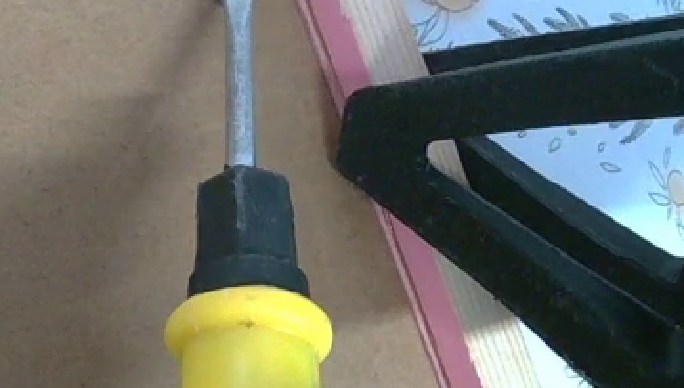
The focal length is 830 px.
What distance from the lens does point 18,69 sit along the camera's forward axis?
0.374 ft

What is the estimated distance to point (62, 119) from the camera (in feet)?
0.387

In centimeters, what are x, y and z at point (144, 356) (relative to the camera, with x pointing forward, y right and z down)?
(12.3, -3.0, 2.4)

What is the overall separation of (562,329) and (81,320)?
0.071m

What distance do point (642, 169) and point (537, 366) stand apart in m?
0.073

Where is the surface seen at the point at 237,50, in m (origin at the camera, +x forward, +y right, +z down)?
(0.124, -0.016, -0.022)

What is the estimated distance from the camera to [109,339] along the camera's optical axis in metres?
0.119

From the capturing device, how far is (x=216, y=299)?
8.9cm

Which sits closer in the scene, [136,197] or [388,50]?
[136,197]

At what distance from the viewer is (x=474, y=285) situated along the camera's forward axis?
0.165 metres

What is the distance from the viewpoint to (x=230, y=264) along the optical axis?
3.66 inches

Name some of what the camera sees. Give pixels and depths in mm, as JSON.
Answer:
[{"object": "screwdriver", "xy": [241, 337], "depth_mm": 88}]

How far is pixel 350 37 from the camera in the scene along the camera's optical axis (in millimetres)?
147

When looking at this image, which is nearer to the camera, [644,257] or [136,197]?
[136,197]

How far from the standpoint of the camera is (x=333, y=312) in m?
0.151

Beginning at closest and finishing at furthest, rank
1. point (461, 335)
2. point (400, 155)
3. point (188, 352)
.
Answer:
point (188, 352)
point (400, 155)
point (461, 335)

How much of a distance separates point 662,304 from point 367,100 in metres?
0.058
